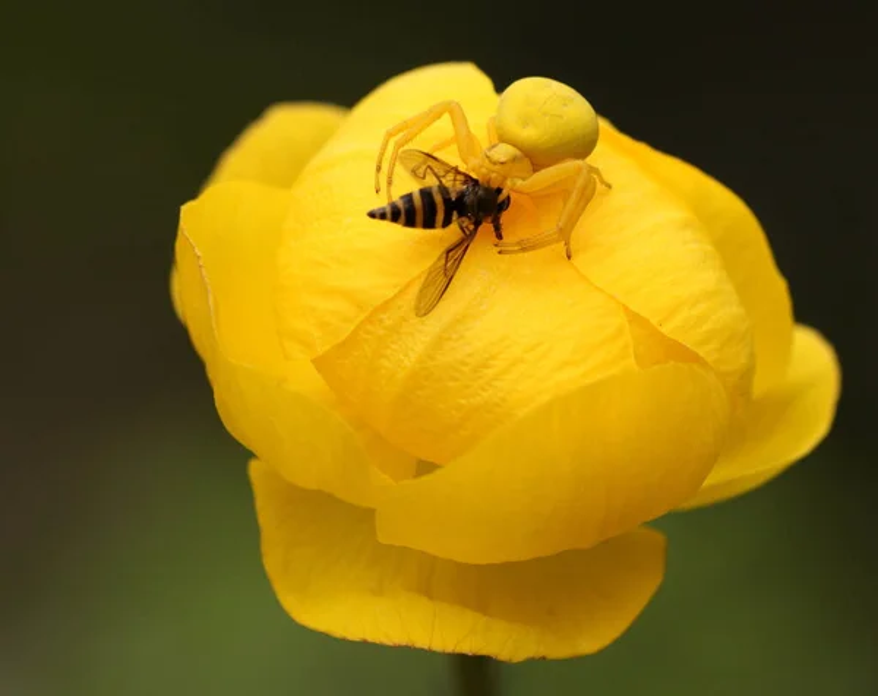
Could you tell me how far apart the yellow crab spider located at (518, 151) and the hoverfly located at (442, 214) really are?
It's about 0.3 inches.
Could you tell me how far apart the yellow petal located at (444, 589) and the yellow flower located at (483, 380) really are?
It's about 0.6 inches.
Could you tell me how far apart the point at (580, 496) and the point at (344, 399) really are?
It's about 0.7 inches.
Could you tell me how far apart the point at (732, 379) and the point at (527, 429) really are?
It's about 0.7 inches.
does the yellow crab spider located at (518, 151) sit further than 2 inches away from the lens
yes
